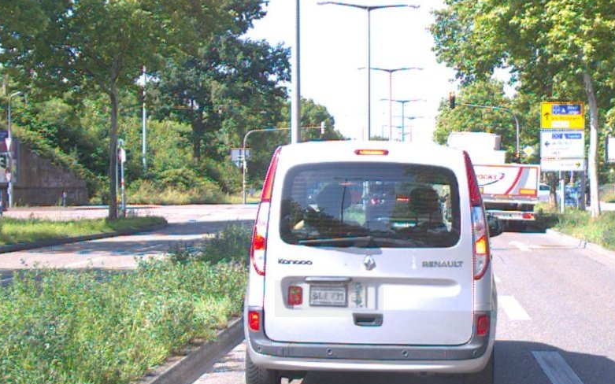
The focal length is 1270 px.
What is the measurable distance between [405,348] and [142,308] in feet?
10.9

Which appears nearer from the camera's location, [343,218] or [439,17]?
[343,218]

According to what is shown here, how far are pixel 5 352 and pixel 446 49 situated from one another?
52.5 m

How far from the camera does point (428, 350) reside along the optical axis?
8005 millimetres

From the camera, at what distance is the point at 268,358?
316 inches

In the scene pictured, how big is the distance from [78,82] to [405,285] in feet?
145

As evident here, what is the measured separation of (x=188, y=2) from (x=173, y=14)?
9.52 feet

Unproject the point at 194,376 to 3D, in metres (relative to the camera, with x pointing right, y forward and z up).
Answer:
(-0.87, 10.00, -1.37)

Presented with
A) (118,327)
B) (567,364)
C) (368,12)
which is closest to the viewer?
(118,327)

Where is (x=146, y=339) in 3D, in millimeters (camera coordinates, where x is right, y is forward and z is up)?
(-1254, 10164, -1107)

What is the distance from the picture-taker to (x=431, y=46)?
5894 centimetres

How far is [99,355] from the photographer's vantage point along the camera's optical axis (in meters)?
8.33

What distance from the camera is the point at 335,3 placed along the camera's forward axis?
2577 inches

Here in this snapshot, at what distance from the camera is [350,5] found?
215 feet

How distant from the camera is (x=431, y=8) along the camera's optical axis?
192 feet

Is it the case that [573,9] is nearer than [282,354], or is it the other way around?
[282,354]

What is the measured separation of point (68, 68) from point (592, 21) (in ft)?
68.4

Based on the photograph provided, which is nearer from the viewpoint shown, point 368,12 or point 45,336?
point 45,336

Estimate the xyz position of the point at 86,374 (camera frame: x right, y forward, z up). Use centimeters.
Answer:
(-137, 810, -109)

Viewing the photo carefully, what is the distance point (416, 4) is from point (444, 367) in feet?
192

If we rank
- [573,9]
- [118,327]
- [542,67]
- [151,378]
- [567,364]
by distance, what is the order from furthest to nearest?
[542,67], [573,9], [567,364], [118,327], [151,378]

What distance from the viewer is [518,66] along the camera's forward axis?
56.5m

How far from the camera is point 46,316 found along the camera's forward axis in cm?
892
